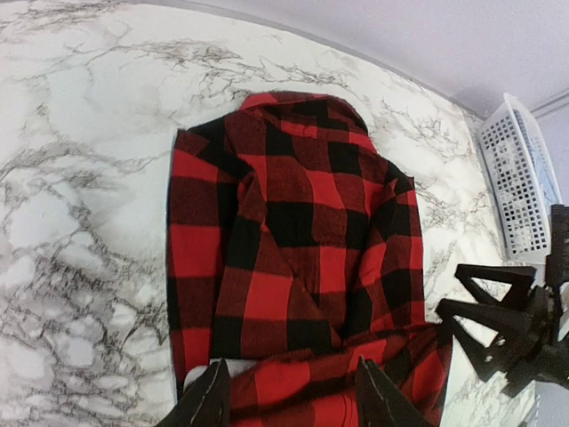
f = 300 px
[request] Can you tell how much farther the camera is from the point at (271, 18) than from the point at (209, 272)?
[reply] 10.9 centimetres.
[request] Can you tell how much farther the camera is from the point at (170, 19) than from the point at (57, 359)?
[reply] 10.3 centimetres.
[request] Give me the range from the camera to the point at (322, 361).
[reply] 20.2 centimetres.
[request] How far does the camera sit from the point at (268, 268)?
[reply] 21.9 centimetres.
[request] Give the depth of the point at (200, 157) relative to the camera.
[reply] 22.3 centimetres.
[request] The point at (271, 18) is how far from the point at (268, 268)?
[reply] 30.6 centimetres.
